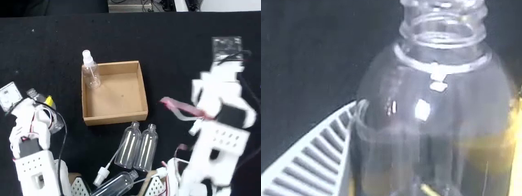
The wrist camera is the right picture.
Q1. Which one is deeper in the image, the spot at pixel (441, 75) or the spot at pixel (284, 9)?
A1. the spot at pixel (284, 9)

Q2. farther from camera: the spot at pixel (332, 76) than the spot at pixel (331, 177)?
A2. yep

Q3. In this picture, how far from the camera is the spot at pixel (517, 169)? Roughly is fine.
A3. approximately 0.10 m

